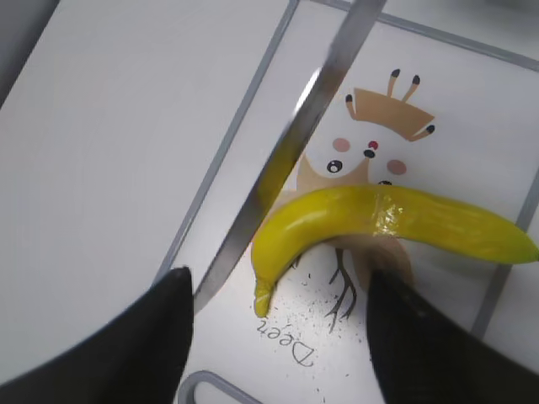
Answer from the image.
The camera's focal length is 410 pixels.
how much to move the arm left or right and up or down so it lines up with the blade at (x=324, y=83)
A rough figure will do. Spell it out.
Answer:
four centimetres to the right, then four centimetres up
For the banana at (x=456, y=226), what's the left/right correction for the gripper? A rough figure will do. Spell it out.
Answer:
eleven centimetres to the right
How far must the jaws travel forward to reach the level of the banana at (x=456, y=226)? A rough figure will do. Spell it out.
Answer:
thirteen centimetres
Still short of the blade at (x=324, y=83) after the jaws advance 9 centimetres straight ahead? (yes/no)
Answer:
yes
